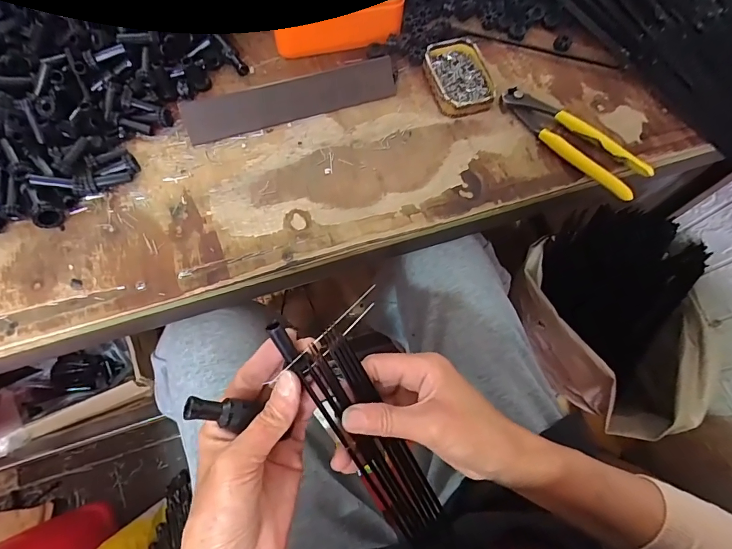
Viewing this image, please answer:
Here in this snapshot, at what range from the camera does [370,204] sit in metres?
0.39

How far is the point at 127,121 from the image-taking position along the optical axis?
0.40m

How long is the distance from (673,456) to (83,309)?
101.5 centimetres

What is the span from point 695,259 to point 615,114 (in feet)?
1.23

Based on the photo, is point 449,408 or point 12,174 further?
point 12,174

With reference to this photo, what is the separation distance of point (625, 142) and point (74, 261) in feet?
1.78

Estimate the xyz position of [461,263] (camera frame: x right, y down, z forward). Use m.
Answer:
(0.099, -0.012, 0.426)

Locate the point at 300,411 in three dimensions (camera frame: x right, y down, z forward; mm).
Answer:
(-45, 95, 283)

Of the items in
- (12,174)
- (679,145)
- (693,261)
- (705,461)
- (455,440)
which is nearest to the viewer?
(455,440)

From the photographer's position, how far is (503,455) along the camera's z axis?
26.2 cm

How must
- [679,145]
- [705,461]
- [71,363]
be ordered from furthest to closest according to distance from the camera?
[71,363] → [705,461] → [679,145]

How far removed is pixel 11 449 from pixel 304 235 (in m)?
0.81

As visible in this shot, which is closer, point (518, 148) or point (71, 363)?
point (518, 148)

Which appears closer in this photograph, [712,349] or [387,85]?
[387,85]

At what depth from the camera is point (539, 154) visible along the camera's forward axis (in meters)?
0.42

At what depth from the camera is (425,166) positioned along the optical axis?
41.1 cm

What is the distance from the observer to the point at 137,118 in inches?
16.04

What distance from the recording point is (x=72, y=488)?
91.4cm

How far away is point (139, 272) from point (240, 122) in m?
0.18

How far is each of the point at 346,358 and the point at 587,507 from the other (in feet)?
0.64

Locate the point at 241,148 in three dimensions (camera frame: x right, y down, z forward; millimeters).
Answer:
(-125, -126, 410)

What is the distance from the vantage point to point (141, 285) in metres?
0.35

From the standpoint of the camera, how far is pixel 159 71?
0.41 m
